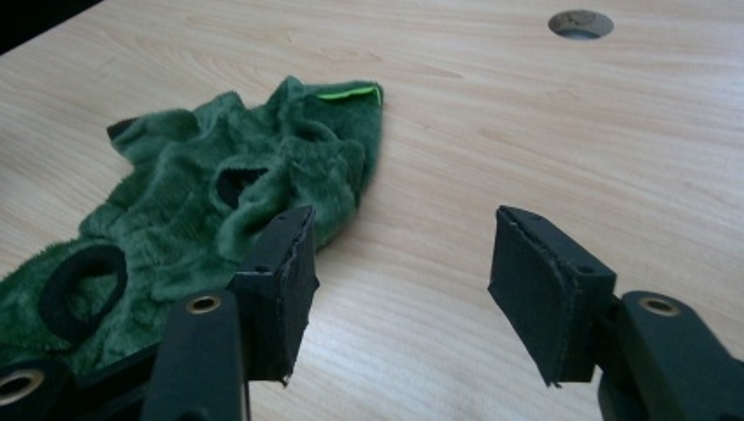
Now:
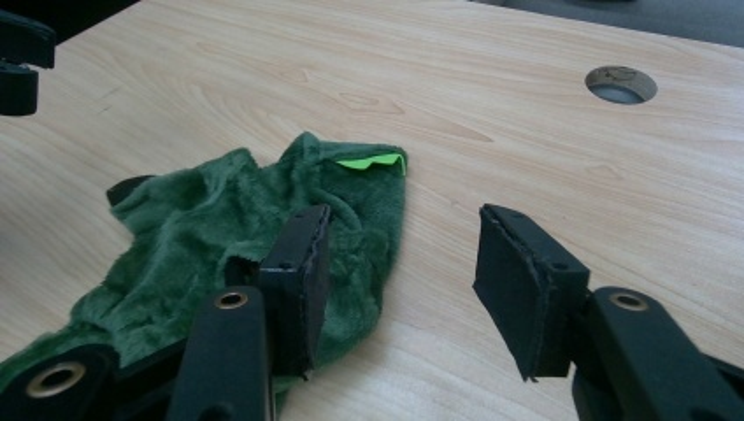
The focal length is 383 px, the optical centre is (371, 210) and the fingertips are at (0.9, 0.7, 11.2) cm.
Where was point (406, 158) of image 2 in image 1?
[381, 92]
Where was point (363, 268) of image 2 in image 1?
[341, 165]
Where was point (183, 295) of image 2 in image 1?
[180, 207]
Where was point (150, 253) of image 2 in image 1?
[149, 177]
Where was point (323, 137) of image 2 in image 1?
[306, 81]
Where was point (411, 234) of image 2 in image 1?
[387, 154]
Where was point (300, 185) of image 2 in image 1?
[286, 122]
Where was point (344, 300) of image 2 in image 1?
[323, 190]
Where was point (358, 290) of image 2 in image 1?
[335, 180]
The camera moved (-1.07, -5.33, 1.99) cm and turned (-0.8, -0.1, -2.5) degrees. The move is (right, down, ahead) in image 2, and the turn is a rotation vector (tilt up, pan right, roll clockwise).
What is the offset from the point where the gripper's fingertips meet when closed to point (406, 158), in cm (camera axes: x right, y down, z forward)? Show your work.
Same point in image 1: (381, 92)
Lens distortion: small
Without the rotation = (381, 92) rotated by (0.8, 0.1, 2.5) degrees = (387, 87)
Shift in y = 87 - 158 = -71 px
Pixels from centre = 87 - 210 = -123 px
Depth = (focal length * move down - pixels from centre * move ahead) / shift = (383 * (-5.33) - (-123) * 1.99) / (-71) = (-2041.39 - (-244.77)) / (-71) = -1796.62 / (-71) = 25.3 cm
Right of the camera = (x - centre x) * depth / focal length = (406 - 371) * 25.3 / 383 = 2.3 cm
Down from the camera = (y - centre y) * depth / focal length = (158 - 210) * 25.3 / 383 = -3.4 cm
Offset = (right, down, depth) - fingertips = (2.3, -3.4, 25.3) - (0.9, 0.7, 11.2) = (1.4, -4.1, 14.1) cm
Is that point where the fingertips would close? no
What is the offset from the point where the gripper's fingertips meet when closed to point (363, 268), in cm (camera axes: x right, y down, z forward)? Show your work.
Same point in image 1: (341, 165)
Lens distortion: small
Without the rotation = (341, 165) rotated by (0.8, 0.1, 2.5) degrees = (344, 158)
Shift in y = 158 - 268 = -110 px
Pixels from centre = 158 - 210 = -52 px
Depth = (focal length * move down - pixels from centre * move ahead) / shift = (383 * (-5.33) - (-52) * 1.99) / (-110) = (-2041.39 - (-103.48)) / (-110) = -1937.91 / (-110) = 17.6 cm
Right of the camera = (x - centre x) * depth / focal length = (363 - 371) * 17.6 / 383 = -0.4 cm
Down from the camera = (y - centre y) * depth / focal length = (268 - 210) * 17.6 / 383 = 2.7 cm
Offset = (right, down, depth) - fingertips = (-0.4, 2.7, 17.6) - (0.9, 0.7, 11.2) = (-1.3, 2.0, 6.4) cm
Is that point where the fingertips would close? no
